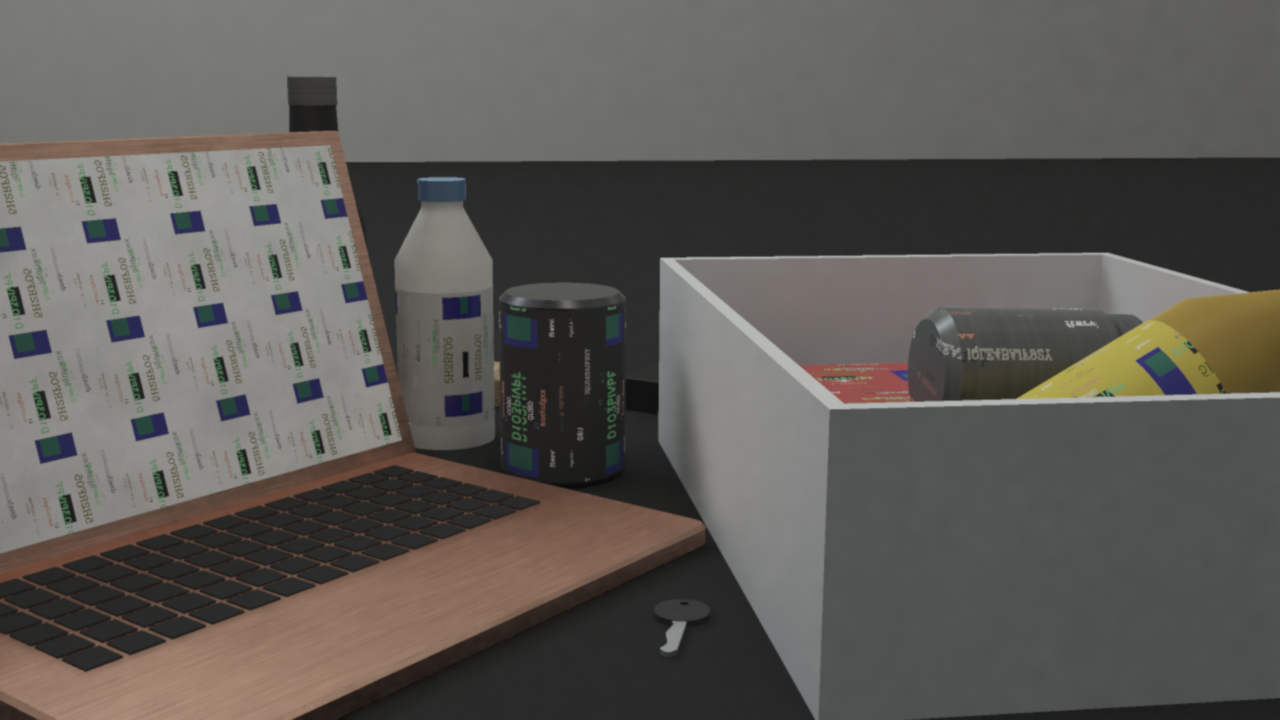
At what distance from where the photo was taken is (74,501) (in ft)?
2.14

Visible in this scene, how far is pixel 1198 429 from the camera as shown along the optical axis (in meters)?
0.50

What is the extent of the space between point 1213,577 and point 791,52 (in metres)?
3.33

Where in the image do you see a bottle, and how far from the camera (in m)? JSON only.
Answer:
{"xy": [445, 323], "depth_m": 0.854}

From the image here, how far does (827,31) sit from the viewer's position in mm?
3721

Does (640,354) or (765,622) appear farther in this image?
(640,354)

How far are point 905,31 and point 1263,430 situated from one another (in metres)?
3.42

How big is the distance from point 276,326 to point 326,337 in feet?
0.11

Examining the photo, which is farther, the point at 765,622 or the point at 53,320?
the point at 53,320

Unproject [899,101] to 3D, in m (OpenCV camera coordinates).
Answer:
(0.718, -0.715, 3.798)

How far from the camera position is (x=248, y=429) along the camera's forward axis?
733mm

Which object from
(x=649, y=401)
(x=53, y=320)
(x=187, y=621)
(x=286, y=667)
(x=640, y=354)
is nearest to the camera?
(x=286, y=667)

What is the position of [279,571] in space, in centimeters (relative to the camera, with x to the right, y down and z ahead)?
(-16.4, 9.6, 62.5)

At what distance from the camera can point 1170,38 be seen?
153.89 inches

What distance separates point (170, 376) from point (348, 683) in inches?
10.14

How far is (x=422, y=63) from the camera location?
3542 mm

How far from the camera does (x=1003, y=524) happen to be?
50.1 centimetres

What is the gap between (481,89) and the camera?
3.58 meters

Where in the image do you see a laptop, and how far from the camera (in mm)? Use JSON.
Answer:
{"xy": [242, 453], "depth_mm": 728}
